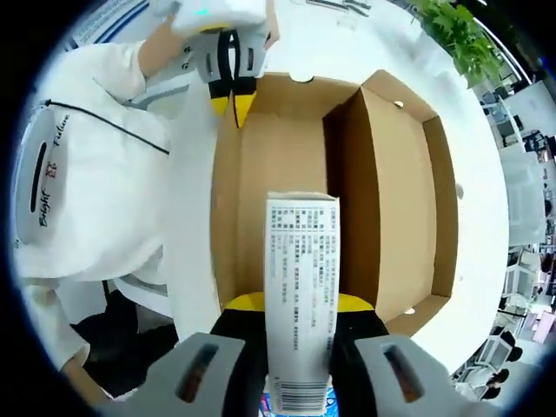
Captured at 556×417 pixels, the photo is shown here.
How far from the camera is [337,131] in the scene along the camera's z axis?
0.261 metres

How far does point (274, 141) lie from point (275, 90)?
76 mm

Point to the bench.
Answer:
(486, 227)

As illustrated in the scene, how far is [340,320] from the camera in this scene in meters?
0.069

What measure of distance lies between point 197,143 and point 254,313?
0.258 meters

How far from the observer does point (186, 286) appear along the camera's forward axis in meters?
0.219

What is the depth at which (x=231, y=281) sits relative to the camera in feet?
0.635

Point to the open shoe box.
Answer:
(330, 191)

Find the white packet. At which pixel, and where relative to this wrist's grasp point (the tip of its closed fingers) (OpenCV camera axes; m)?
(300, 287), offset (-0.009, -0.029, -0.066)

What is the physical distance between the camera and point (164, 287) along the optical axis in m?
0.297

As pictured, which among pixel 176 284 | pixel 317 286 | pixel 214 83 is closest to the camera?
pixel 317 286

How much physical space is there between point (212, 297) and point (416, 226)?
0.956 feet

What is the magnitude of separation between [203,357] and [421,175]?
291mm

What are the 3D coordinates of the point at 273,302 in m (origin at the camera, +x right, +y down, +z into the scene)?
(-0.007, 0.033, 0.060)

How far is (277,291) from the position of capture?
0.061 m

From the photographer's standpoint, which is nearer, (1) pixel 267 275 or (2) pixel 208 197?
(1) pixel 267 275

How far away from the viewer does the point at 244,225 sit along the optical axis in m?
0.236

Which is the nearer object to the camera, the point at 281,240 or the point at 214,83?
the point at 281,240

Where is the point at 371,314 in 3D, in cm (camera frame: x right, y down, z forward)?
(3.7, 4.8, 7.1)

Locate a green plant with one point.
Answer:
[457, 35]

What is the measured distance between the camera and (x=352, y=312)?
0.244 ft
